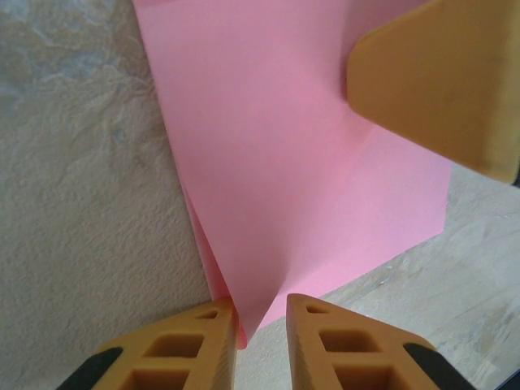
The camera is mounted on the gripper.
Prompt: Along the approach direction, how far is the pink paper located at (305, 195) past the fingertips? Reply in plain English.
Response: To be level with the pink paper located at (305, 195), the gripper must still advance 1.0 centimetres.

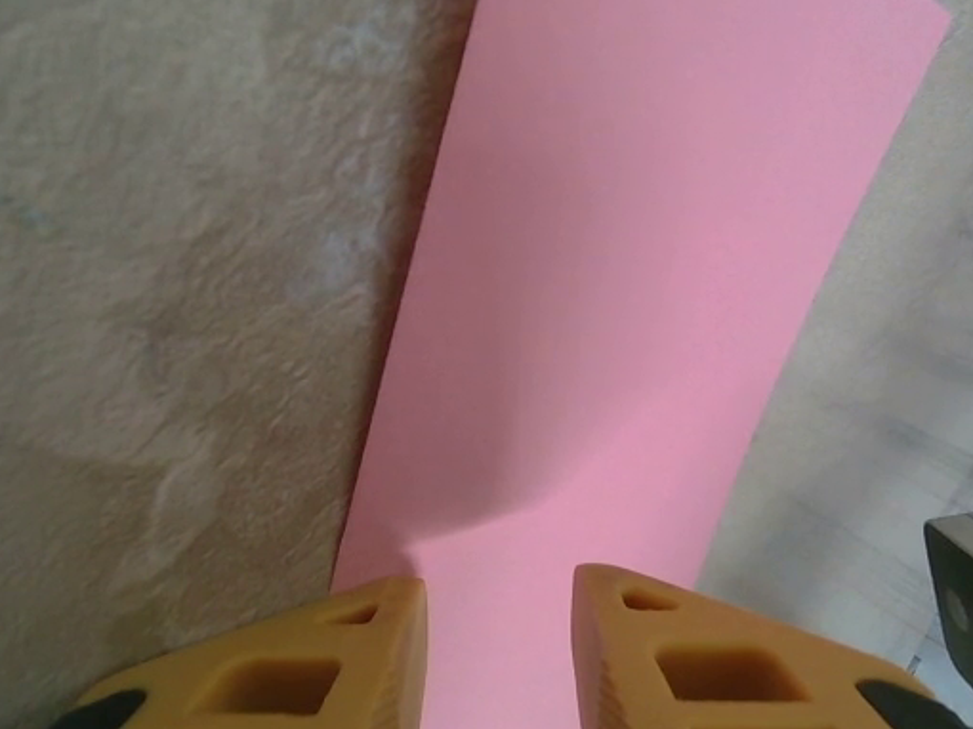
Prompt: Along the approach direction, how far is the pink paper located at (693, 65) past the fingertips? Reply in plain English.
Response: To be level with the pink paper located at (693, 65), the gripper must still advance 2.2 centimetres.

